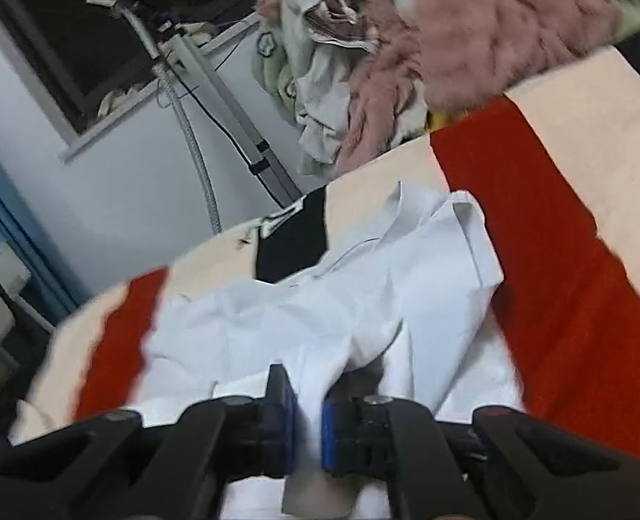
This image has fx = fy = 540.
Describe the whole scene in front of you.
Your dark gripper is at the bottom of the view, with a crumpled white cloth at its jaws. The cloth lies on a striped fabric surface, and beyond it are a heap of pink, white and green fabrics, a pale wall, a dark window and a metal pole with a cable.

Report the point-to-point distance between the blanket at x=614, y=292 and the point at x=366, y=49. I need it in m.
0.912

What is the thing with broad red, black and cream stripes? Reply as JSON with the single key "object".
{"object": "striped blanket or cloth cover"}

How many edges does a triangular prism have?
A triangular prism has nine edges.

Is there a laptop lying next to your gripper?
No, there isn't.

